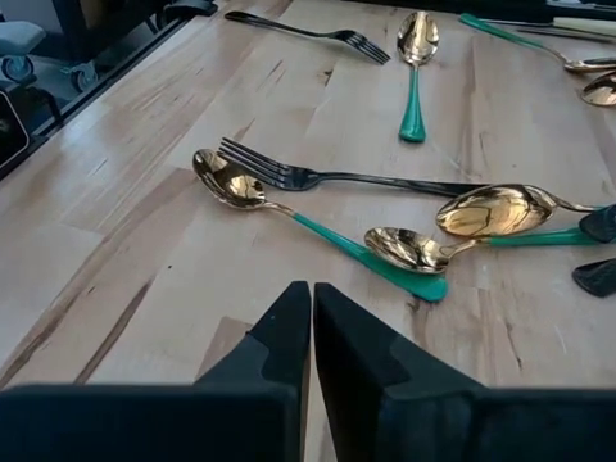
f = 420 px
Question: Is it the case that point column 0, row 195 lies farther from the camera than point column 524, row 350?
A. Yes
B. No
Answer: A.

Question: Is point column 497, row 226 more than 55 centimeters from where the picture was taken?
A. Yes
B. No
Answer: B.

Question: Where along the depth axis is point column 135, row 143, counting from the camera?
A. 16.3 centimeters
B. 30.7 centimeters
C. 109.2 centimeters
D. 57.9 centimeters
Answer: B.

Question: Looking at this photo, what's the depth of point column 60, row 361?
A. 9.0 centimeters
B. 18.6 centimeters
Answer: B.

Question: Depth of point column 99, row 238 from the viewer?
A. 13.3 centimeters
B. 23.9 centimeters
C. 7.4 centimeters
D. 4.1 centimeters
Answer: B.

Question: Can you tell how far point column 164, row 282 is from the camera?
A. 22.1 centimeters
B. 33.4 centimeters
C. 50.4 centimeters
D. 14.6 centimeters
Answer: A.

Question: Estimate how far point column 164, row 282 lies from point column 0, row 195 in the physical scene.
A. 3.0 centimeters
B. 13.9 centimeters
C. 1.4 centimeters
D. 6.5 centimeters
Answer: B.

